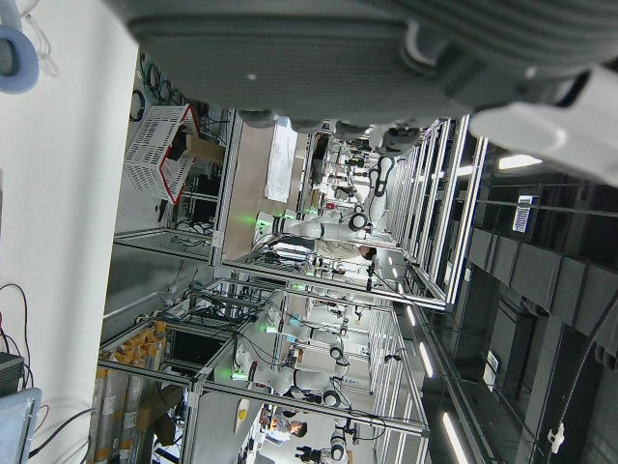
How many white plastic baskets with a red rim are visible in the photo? One basket
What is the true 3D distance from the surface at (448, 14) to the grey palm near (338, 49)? about 2.3 cm
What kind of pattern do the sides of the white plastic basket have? A grid of small openings
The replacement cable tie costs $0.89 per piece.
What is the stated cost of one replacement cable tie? The stated cost is $0.89 per piece.
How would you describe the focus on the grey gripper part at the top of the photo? The grey gripper part at the top appears blurred and out of focus.
